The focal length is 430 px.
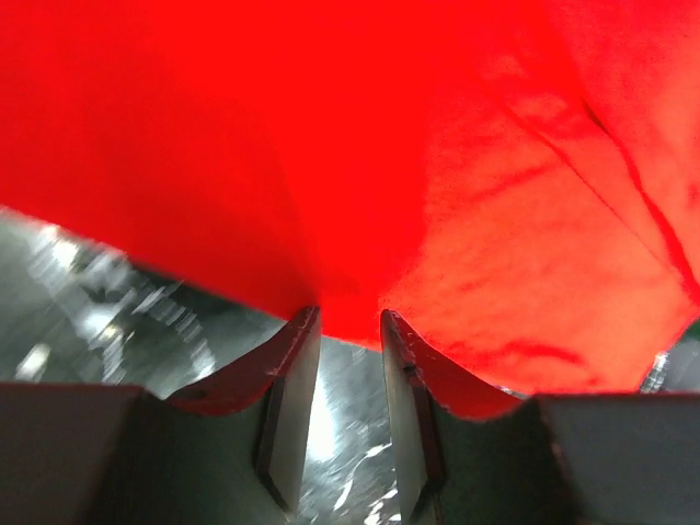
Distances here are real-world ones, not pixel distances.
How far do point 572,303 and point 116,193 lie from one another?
8.08 inches

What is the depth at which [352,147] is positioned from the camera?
13.2cm

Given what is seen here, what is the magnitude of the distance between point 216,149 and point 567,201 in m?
0.144

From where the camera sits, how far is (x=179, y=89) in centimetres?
10.7

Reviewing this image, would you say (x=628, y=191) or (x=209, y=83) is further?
(x=628, y=191)

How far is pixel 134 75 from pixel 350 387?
0.134m

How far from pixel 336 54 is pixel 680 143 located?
170 mm

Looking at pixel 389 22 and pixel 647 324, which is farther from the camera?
pixel 647 324

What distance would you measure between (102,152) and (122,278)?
0.116 ft

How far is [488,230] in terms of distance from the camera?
0.557ft

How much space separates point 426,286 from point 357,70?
85 millimetres

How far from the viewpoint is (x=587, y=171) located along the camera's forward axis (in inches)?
6.96

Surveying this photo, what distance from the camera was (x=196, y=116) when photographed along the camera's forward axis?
11.1 centimetres

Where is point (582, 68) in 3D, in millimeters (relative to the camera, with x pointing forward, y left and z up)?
(152, -83, 70)

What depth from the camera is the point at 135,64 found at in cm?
10.1

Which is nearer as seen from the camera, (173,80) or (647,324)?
(173,80)

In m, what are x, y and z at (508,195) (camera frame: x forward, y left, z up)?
(0.166, -0.062, 0.026)

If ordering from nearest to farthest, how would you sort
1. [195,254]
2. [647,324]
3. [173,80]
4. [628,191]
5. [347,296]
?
[173,80] < [195,254] < [347,296] < [628,191] < [647,324]

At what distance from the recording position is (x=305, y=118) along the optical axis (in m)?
0.123

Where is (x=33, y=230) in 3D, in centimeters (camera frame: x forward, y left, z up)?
(10.7, 8.0, 0.8)

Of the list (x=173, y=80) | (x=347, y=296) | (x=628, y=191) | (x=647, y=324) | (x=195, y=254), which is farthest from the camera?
(x=647, y=324)

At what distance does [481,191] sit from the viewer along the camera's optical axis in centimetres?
16.0

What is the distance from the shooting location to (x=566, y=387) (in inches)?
9.54
